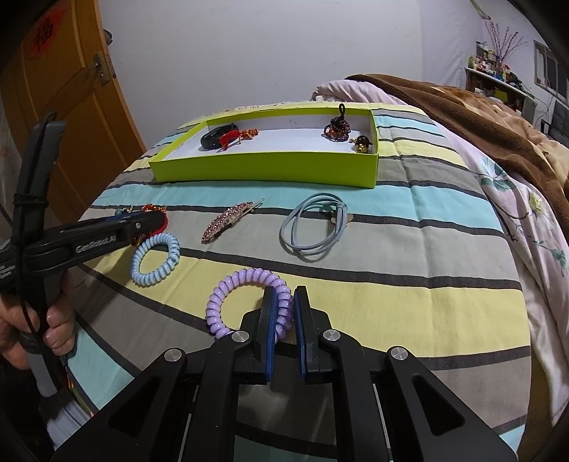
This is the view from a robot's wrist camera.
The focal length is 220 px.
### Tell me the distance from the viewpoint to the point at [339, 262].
Estimated at 5.4 inches.

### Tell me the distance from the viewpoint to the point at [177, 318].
Estimated at 4.9 inches.

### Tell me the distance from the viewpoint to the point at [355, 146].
Estimated at 9.1 inches.

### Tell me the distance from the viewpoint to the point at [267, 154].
Estimated at 7.2 inches.

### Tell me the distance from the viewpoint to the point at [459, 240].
Estimated at 4.9 inches.

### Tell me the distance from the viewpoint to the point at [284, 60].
Estimated at 38.0 inches.

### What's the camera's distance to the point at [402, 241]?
Close to 5.4 inches.

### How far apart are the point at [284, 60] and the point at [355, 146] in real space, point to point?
Close to 46.9 inches.

